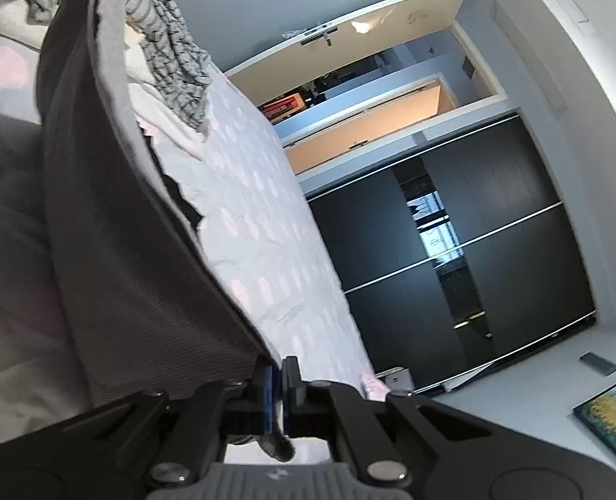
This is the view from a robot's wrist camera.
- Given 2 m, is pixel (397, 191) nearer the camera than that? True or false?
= False.
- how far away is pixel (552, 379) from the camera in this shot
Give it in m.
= 1.87
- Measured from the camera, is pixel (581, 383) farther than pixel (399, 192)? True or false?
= False.
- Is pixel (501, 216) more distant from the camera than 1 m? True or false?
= True.
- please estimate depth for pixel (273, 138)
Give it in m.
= 1.71
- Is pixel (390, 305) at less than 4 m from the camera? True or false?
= True.
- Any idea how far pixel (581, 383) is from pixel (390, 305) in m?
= 1.45
